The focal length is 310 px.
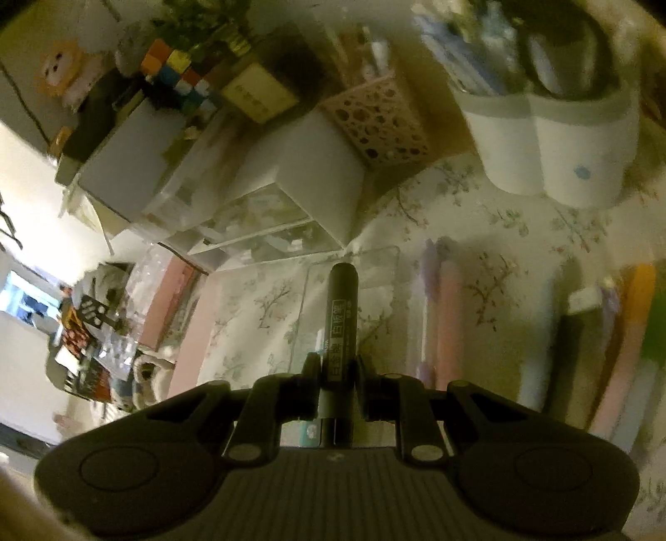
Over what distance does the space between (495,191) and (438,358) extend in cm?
13.2

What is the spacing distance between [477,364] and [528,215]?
0.11 meters

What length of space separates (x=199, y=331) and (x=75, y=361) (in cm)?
246.9

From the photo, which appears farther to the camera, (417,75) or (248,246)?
(248,246)

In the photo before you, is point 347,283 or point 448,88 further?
point 448,88

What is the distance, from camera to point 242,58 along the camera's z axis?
19.0cm

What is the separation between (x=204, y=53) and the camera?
0.572 feet

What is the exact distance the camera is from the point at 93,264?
107.1 cm

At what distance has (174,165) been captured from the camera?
223 mm

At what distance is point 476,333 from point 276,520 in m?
0.16

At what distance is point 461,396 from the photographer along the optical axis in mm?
76

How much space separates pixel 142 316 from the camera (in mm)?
485

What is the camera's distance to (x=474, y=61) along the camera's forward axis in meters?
0.11

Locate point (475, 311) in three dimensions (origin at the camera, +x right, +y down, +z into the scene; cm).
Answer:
(8.7, 1.4, 17.9)

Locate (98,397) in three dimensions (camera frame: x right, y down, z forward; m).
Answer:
(-1.134, 0.516, 1.090)

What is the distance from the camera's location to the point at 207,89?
0.732ft

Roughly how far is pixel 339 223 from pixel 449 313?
0.12m

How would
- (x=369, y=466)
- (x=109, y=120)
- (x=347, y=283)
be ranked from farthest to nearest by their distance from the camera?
1. (x=109, y=120)
2. (x=347, y=283)
3. (x=369, y=466)

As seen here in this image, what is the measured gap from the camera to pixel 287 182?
0.687 ft

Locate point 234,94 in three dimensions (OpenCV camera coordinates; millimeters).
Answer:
(-86, -165, 216)

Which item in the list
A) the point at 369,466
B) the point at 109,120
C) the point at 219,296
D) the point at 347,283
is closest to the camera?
the point at 369,466

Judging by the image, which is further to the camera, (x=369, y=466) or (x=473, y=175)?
(x=473, y=175)

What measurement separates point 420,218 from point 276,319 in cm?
15.0
